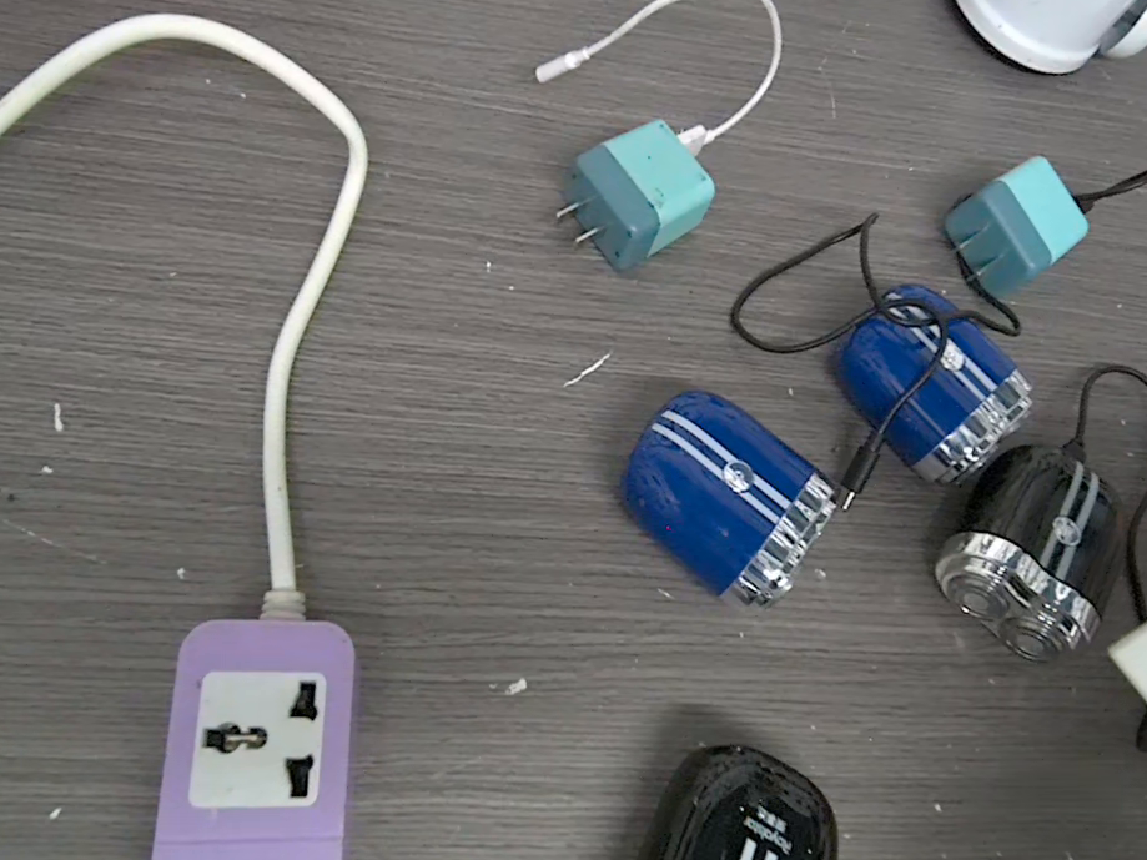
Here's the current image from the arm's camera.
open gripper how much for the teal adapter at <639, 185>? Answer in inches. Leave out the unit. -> 2.1
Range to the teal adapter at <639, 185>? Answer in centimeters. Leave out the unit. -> 32.8
